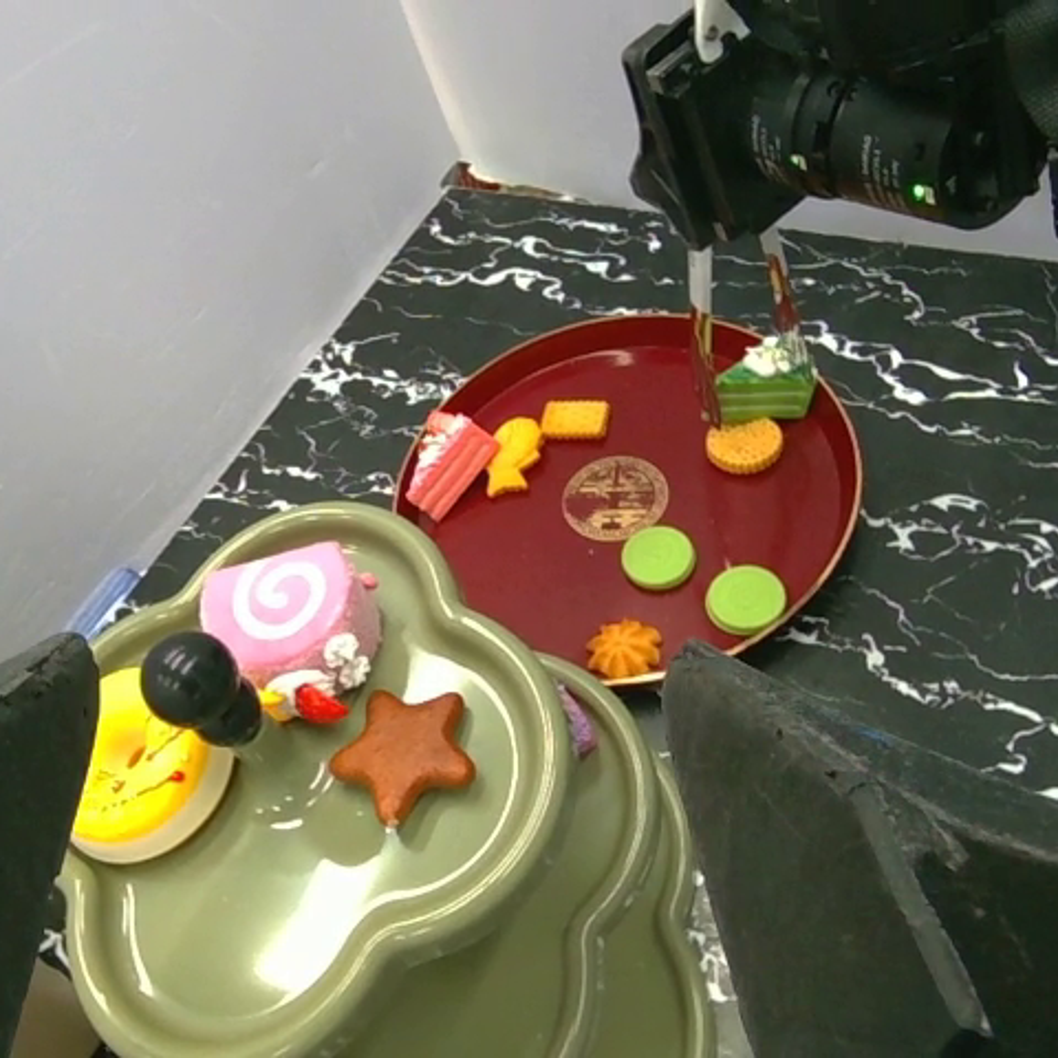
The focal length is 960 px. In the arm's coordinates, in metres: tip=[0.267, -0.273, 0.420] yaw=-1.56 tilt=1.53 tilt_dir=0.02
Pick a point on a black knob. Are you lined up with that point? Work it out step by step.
Black knob: pixel (199, 695)
Going straight down, the gripper lands at: (607, 1008)
Offset right in the picture ≈ -0.087 m
Offset up in the picture ≈ 0.055 m
Picture right, in the arm's axes = (cos(yaw), sin(yaw)) = (cos(-1.56), sin(-1.56)) = (0.011, -1.000)
Picture up, in the arm's axes = (-sin(yaw), cos(yaw)) = (1.000, 0.011)
Move = offset right · picture right + offset up · picture up = -0.087 · (0.011, -1.000) + 0.055 · (1.000, 0.011) = (0.054, 0.088) m
Target = tip + move = (0.267, -0.273) + (0.054, 0.088) = (0.321, -0.185) m
Length of the move = √(0.054² + 0.088²) = 0.103 m
Lined up (within 0.02 m)? 0.103 ≥ 0.02, so no
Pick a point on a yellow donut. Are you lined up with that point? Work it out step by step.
Yellow donut: pixel (159, 772)
Going straight down, the gripper lands at: (607, 1008)
Offset right in the picture ≈ -0.122 m
Offset up in the picture ≈ 0.053 m
Picture right, in the arm's axes = (cos(yaw), sin(yaw)) = (cos(-1.56), sin(-1.56)) = (0.011, -1.000)
Picture up, in the arm's axes = (-sin(yaw), cos(yaw)) = (1.000, 0.011)
Move = offset right · picture right + offset up · picture up = -0.122 · (0.011, -1.000) + 0.053 · (1.000, 0.011) = (0.052, 0.123) m
Target = tip + move = (0.267, -0.273) + (0.052, 0.123) = (0.319, -0.150) m
Length of the move = √(0.052² + 0.123²) = 0.134 m
Lined up (within 0.02 m)? 0.134 ≥ 0.02, so no
